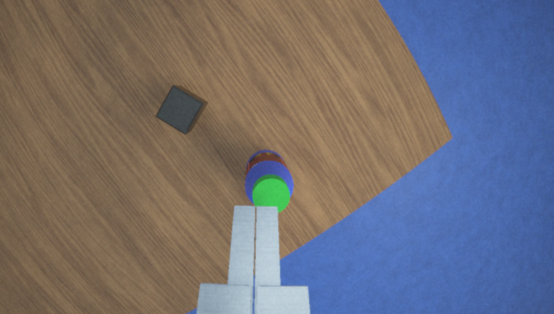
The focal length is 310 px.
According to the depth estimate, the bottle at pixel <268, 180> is 241 mm from the camera.
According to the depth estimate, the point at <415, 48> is 1114 mm from the camera.
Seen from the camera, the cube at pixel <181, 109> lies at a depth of 276 mm.
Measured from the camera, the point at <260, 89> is 313 mm away.
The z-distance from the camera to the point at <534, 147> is 1262 mm.
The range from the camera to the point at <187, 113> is 278 mm.
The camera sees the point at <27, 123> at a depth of 293 mm.
